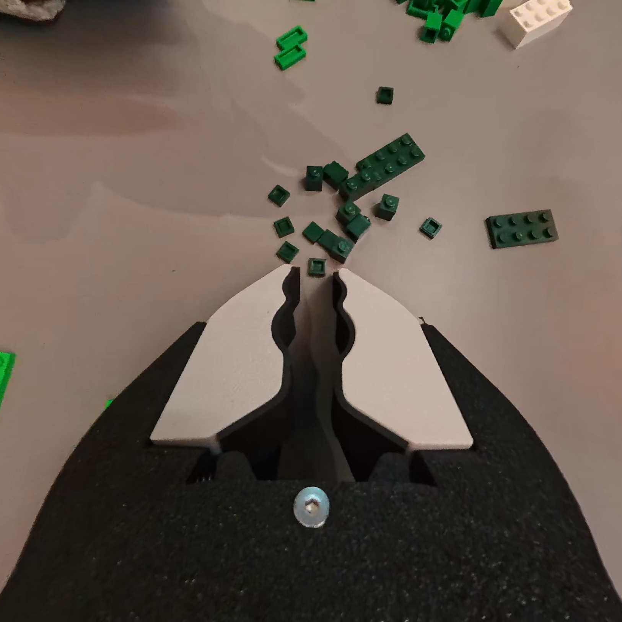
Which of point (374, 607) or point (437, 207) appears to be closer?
point (374, 607)

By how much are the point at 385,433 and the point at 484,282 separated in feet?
0.376

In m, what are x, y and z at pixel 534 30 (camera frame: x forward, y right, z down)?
(0.154, 0.119, -0.150)

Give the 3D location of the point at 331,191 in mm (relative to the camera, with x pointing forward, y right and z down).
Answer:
(152, 10, -60)

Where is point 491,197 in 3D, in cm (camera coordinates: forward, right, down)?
(15.3, 9.3, -5.8)

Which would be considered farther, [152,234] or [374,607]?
[152,234]

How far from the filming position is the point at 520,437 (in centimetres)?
6.5

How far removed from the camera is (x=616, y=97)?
6.36 inches

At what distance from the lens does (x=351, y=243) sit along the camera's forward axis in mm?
142

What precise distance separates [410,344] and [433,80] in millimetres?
159

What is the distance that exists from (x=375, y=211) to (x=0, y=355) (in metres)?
0.180

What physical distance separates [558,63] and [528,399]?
0.185m

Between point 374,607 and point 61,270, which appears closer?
point 374,607

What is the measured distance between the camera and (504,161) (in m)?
0.156

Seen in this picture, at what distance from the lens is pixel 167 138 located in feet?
0.503

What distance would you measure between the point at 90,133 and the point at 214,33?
8.6cm

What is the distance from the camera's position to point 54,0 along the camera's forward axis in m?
0.151

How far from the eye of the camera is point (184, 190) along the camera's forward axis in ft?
0.493

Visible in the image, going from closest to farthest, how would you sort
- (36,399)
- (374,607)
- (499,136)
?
(374,607) → (36,399) → (499,136)

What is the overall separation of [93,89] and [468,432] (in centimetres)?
22.1

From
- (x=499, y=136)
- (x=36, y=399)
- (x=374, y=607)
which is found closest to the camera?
(x=374, y=607)

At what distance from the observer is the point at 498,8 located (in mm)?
166

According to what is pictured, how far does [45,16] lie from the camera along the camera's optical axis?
151 mm
